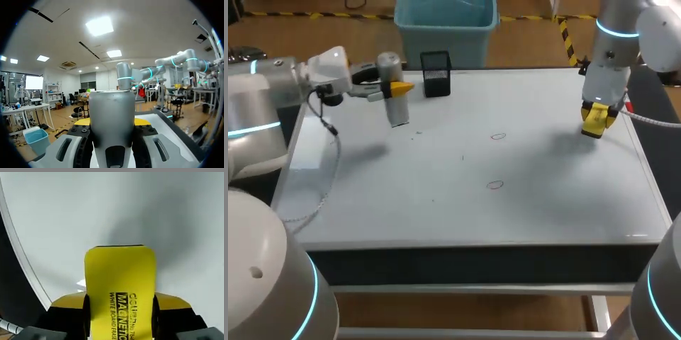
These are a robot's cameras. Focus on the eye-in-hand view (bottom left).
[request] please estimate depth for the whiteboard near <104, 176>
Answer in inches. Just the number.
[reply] 6.2
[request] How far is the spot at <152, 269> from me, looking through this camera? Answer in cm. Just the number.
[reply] 9.4
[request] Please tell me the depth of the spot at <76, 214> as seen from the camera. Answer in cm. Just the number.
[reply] 16.7
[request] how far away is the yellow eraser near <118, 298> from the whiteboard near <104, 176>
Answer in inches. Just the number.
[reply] 5.3
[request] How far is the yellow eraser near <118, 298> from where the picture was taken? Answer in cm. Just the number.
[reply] 9.7
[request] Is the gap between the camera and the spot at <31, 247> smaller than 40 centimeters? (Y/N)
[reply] Y
